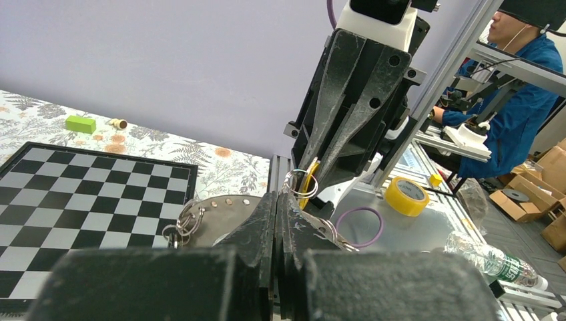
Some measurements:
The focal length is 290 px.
from the camera's view, the tape roll @ 407,198 is, relative to the bottle @ 498,264, on the left.
the on-screen vertical direction for getting the tape roll @ 407,198 to the bottle @ 498,264 is down
